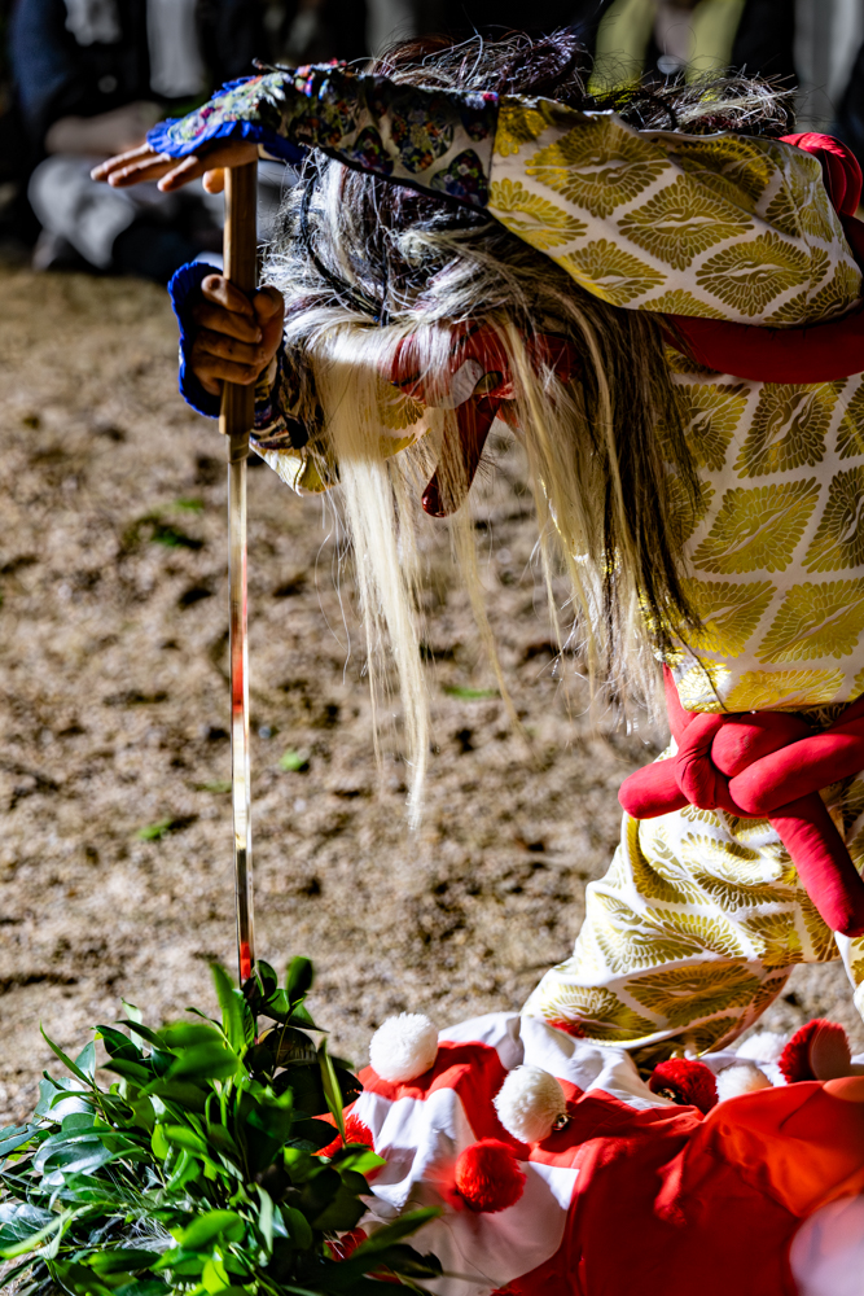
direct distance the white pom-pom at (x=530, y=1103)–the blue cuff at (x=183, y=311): 2.3 feet
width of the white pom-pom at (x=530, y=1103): 0.2 feet
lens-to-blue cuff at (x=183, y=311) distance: 4.4 feet
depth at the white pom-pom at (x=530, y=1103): 5.0 feet
